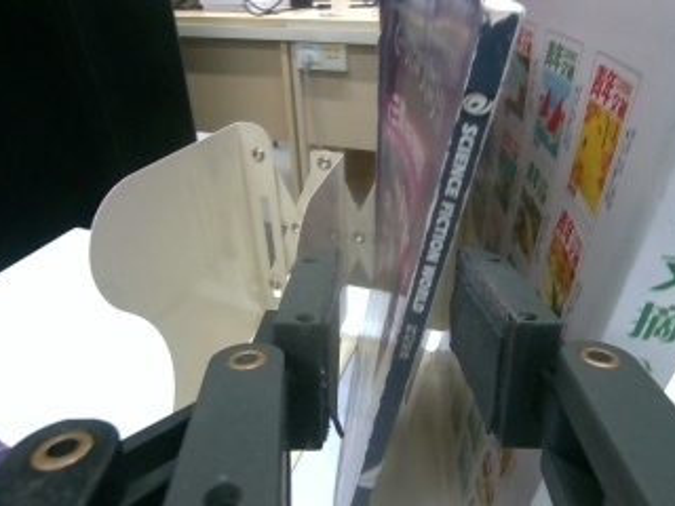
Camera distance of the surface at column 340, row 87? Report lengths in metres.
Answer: 1.506m
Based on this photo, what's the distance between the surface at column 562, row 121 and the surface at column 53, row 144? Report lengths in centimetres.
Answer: 151.1cm
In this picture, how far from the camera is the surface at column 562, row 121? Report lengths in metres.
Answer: 0.121m
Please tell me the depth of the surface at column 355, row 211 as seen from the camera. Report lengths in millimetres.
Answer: 337mm
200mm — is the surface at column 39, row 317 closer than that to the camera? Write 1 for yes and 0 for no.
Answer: 0
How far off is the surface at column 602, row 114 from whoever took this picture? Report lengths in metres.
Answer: 0.097m
